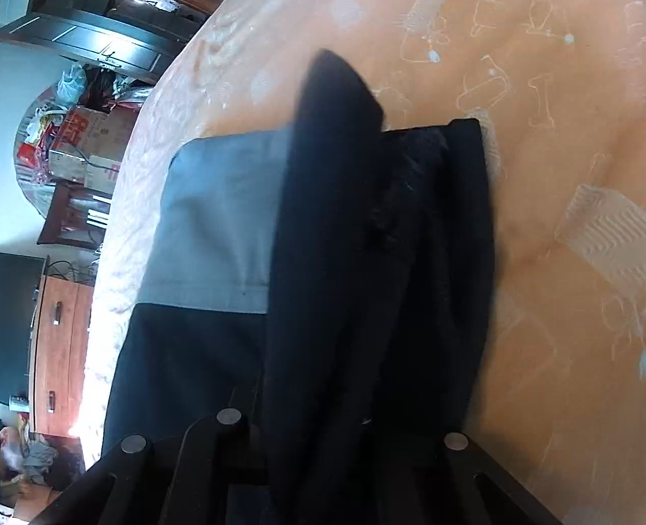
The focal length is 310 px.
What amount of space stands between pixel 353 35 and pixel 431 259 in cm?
16.0

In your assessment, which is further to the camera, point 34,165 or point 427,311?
point 34,165

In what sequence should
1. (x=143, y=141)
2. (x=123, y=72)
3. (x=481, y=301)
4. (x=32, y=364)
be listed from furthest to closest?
(x=123, y=72) → (x=32, y=364) → (x=143, y=141) → (x=481, y=301)

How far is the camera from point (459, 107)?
0.109m

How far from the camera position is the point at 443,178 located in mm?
111

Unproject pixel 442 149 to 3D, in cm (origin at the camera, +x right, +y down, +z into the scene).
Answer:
(4.7, -4.4, 11.2)

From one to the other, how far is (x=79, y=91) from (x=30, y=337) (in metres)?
1.513

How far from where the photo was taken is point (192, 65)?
561 millimetres

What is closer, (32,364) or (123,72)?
(32,364)

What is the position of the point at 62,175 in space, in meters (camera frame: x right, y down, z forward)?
(-1.483, -0.543, 1.302)

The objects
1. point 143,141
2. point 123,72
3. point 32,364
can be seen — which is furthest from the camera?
point 123,72

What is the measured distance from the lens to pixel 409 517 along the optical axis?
4.5 centimetres

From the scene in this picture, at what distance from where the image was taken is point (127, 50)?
151.5cm

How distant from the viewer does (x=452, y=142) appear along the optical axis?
0.112 m

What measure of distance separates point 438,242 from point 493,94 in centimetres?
6.6

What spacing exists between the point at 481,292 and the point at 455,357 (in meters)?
0.024

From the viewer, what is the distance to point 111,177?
1427mm

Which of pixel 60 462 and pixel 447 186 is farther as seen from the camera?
pixel 60 462

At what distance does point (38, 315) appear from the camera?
1.018 m

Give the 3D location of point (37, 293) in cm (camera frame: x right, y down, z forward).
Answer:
(-140.7, 12.8, 107.0)

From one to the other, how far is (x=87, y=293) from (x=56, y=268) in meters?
0.324

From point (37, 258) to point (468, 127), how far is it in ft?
6.248

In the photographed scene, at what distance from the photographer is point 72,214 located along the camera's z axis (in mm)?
1393
